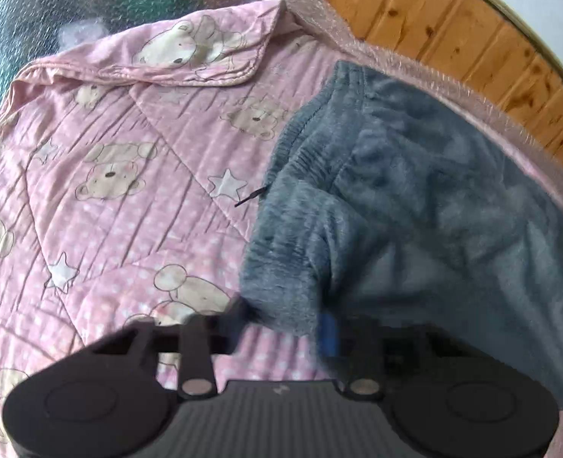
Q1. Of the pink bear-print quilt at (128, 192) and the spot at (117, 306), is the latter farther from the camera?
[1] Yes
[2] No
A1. 2

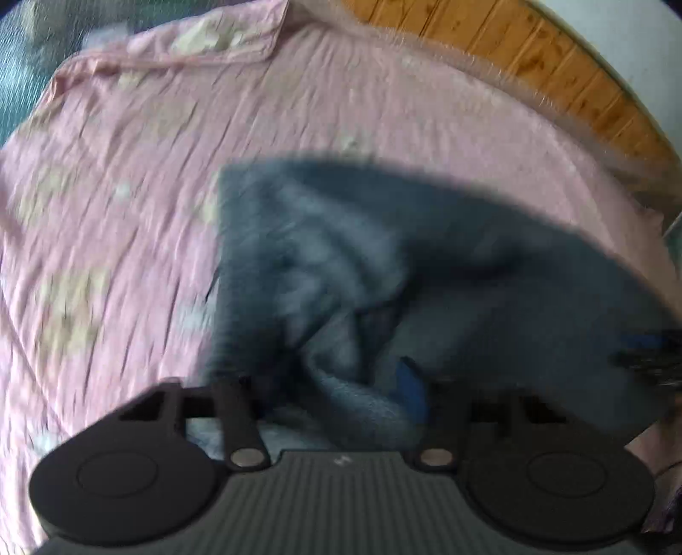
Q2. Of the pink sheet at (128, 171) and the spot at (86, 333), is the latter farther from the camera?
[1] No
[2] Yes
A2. 1

